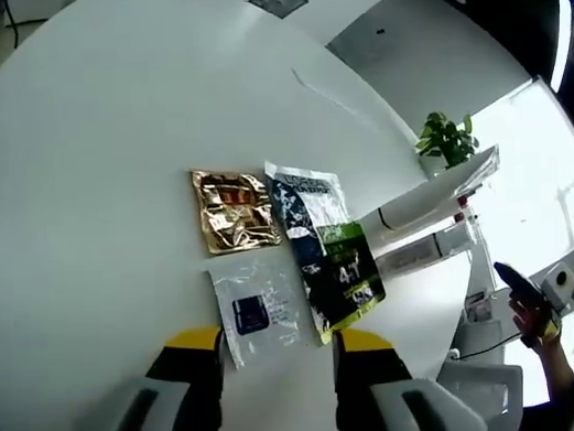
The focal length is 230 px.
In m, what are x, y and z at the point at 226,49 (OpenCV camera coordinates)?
(-0.088, -0.250, 0.275)

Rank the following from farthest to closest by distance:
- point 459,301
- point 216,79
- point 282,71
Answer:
1. point 459,301
2. point 282,71
3. point 216,79

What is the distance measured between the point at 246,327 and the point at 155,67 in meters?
0.248

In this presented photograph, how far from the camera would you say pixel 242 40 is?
1.075 ft

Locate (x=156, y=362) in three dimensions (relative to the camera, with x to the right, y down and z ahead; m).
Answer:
(-0.051, 0.058, 0.068)

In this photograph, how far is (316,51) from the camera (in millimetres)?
667

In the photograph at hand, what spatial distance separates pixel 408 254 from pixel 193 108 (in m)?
0.255

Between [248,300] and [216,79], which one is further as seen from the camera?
[216,79]

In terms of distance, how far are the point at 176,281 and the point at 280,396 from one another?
0.100 meters

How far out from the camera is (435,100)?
2.035 m

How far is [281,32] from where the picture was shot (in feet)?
1.729

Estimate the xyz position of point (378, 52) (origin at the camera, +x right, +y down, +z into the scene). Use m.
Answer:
(1.255, -2.239, 2.423)

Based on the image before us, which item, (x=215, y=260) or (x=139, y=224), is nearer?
(x=139, y=224)

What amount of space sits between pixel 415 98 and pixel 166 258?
9.821 feet

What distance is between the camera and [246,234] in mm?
159

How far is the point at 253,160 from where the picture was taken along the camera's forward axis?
202 millimetres

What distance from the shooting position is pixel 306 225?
20.2cm

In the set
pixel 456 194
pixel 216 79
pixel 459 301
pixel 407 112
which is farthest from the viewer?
pixel 407 112

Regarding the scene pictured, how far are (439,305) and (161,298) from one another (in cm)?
49.1

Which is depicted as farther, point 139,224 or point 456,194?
point 456,194

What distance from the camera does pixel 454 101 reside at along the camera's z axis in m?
1.877

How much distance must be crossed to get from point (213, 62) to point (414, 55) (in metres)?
3.130

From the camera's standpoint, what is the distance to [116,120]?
0.416 feet
